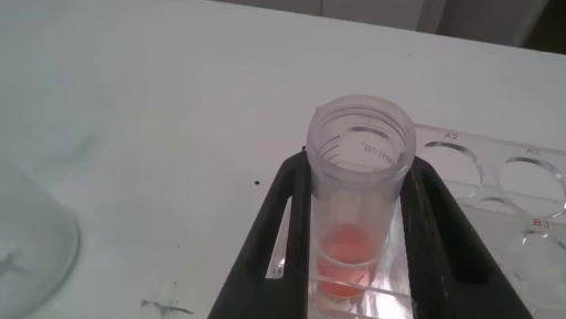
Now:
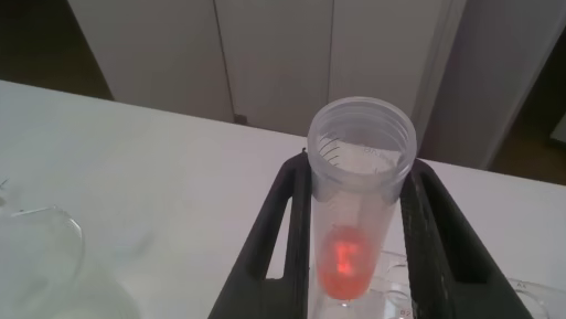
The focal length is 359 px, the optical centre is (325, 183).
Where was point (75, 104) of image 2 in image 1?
out of view
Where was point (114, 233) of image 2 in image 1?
[44, 133]
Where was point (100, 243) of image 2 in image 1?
[27, 145]
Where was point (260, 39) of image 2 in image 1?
out of view
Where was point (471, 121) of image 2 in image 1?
[484, 27]
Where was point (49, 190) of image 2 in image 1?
out of view
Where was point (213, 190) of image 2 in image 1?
[174, 77]
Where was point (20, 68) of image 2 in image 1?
out of view
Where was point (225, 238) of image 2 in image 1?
[191, 136]
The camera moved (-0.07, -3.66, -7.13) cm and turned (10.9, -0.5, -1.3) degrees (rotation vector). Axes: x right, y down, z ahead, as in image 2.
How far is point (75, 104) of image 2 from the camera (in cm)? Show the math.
Same point in image 1: out of view, so can't triangulate
Estimated depth ≈ 42.1 cm
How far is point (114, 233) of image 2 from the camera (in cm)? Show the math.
Same point in image 1: (44, 133)
Lens distortion: small
Without the rotation = (44, 133) rotated by (-10.9, 0.5, 1.3) degrees = (52, 196)
Disparity in x = 52 - 114 = -62 px
Pixels from centre = 52 - 325 = -273 px
Depth = (focal length · move right - pixels from centre · move ahead) / disparity = (359 · (-0.07) - (-273) · (-7.13)) / (-62) = (-25.13 - 1946.49) / (-62) = -1971.62 / (-62) = 31.8 cm
